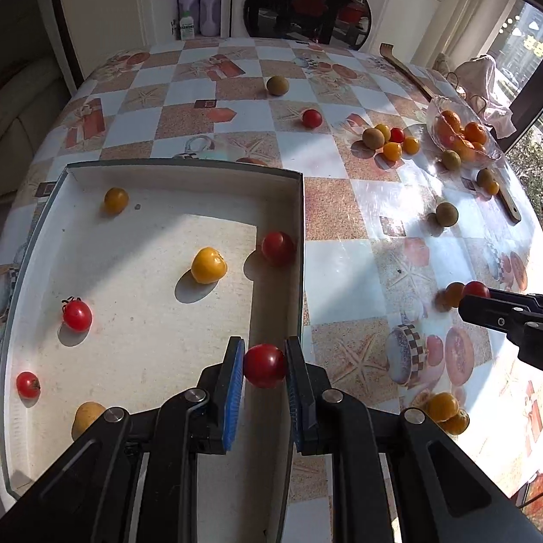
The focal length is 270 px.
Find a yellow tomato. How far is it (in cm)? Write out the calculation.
Location: (207, 265)
Edges: (191, 278), (222, 256)
Size in the image = sqrt((222 - 191)**2 + (278 - 256)**2) = 38 px
True size ~ 2.5 cm
Distance = focal length * true size / size in the image = 270 * 2.5 / 38 = 17.8 cm
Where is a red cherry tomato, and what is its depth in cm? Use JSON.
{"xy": [264, 365], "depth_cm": 10.8}
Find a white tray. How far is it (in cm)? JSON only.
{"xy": [297, 222], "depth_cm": 18.5}
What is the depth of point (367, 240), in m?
0.22
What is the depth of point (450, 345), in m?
0.19
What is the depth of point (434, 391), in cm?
17.4
